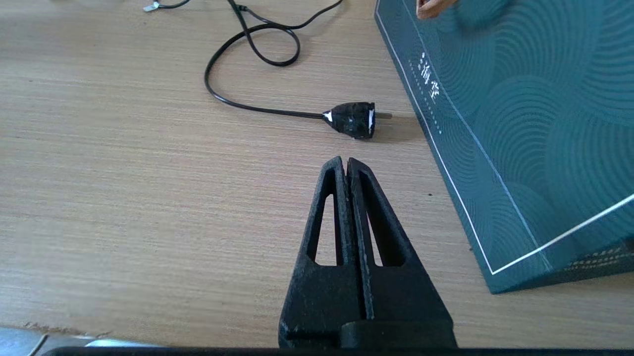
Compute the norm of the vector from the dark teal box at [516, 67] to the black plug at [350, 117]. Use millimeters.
123 mm
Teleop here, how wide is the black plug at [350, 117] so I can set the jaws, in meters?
0.027 m
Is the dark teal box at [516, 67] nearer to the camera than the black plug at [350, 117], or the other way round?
the dark teal box
